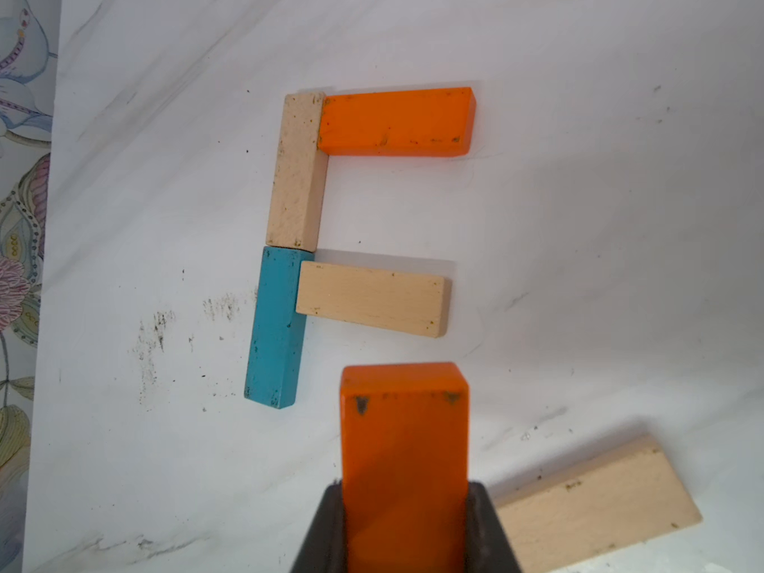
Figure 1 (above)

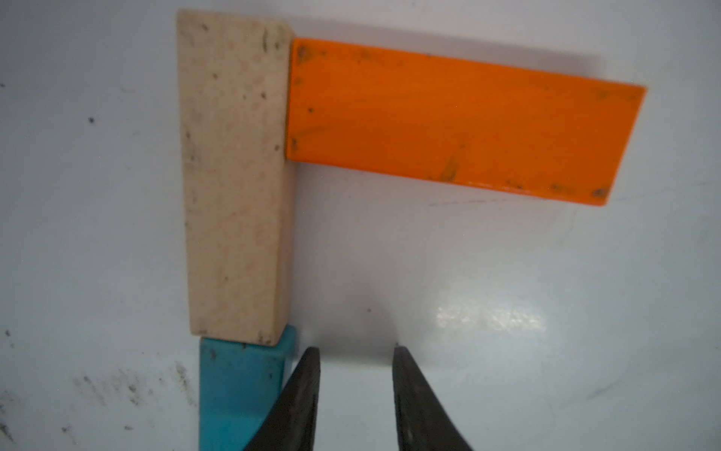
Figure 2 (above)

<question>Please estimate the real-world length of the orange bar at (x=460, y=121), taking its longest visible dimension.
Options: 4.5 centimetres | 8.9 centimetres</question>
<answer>8.9 centimetres</answer>
